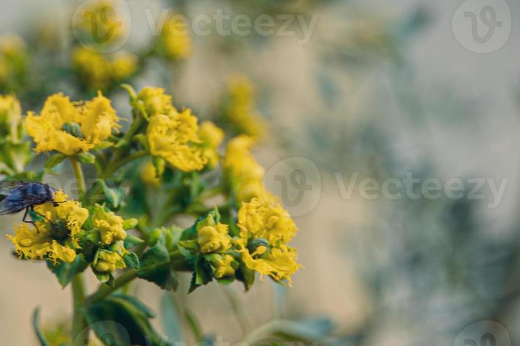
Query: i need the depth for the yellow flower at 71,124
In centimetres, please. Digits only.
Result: 16.5
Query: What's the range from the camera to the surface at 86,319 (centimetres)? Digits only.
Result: 16.4
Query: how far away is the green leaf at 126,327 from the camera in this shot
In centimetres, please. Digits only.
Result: 16.0
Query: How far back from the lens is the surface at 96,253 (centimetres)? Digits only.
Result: 15.6
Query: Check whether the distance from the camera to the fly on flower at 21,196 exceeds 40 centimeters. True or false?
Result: False
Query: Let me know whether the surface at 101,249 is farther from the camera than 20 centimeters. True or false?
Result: False
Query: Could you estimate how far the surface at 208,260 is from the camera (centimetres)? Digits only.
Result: 15.7
